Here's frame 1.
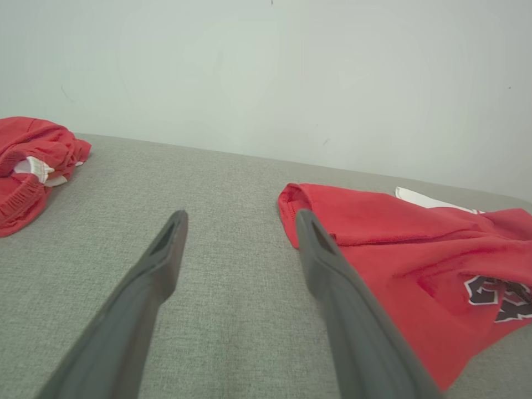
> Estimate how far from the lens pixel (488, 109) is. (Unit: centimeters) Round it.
67
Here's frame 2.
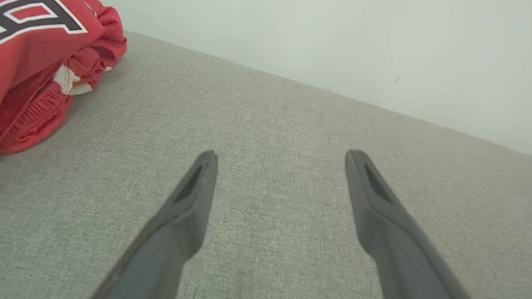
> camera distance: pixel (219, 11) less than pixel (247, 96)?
No
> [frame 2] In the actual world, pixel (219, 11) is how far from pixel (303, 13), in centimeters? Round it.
15
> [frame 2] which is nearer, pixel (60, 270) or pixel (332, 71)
pixel (60, 270)
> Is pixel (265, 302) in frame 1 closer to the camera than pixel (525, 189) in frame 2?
Yes
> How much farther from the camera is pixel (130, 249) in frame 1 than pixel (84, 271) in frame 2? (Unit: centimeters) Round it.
4
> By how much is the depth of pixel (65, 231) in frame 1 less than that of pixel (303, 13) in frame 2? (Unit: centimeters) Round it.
35
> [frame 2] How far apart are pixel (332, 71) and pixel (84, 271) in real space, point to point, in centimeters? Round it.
55
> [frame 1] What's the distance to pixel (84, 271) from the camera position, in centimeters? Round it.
19
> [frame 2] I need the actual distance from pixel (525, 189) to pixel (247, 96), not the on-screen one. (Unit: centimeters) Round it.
37
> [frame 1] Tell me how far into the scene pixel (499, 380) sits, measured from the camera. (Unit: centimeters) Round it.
21
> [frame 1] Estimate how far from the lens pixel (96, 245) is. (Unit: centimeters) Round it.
22
